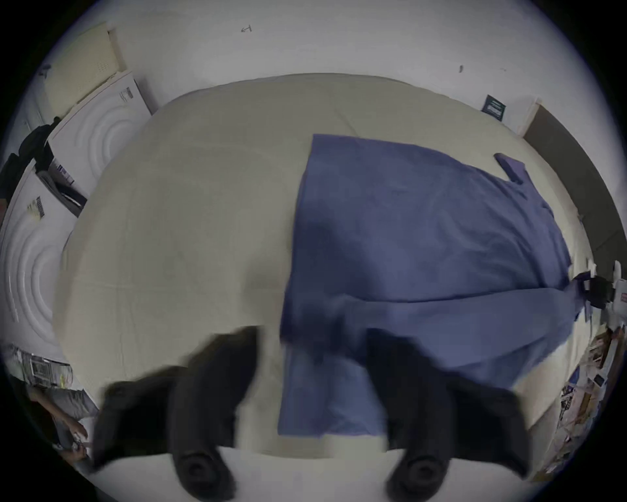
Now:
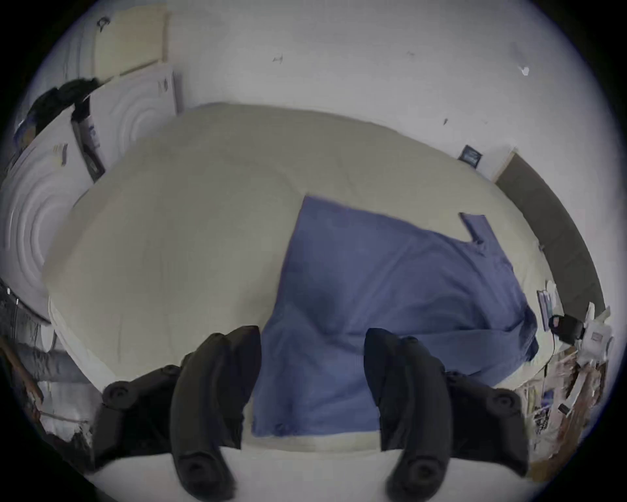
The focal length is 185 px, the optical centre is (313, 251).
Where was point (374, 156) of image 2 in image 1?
[393, 113]
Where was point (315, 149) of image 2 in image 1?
[310, 115]
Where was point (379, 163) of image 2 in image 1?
[402, 122]
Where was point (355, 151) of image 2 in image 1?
[365, 109]
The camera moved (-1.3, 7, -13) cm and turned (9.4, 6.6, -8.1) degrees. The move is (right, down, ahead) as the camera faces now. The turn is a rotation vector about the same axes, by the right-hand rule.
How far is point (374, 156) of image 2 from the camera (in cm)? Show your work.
Same point in image 1: (393, 113)
Lens distortion: too large to triangulate
Depth ≈ 51.2 cm
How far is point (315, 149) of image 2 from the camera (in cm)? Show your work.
Same point in image 1: (310, 115)
Lens distortion: too large to triangulate
Depth ≈ 46.3 cm
